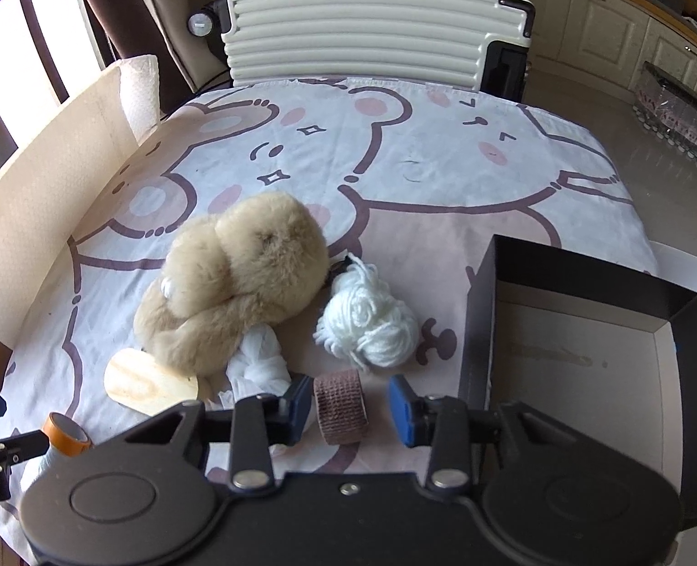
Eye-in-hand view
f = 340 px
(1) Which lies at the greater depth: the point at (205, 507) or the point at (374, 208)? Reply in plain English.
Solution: I'd go with the point at (374, 208).
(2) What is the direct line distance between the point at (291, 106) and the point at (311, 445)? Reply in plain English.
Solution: ~17.1 inches
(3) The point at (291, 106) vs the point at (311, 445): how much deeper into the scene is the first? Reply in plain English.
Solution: by 9.5 inches
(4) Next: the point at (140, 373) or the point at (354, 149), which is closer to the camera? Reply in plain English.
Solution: It's the point at (140, 373).
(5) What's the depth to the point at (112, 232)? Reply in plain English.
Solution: The depth is 13.1 inches.
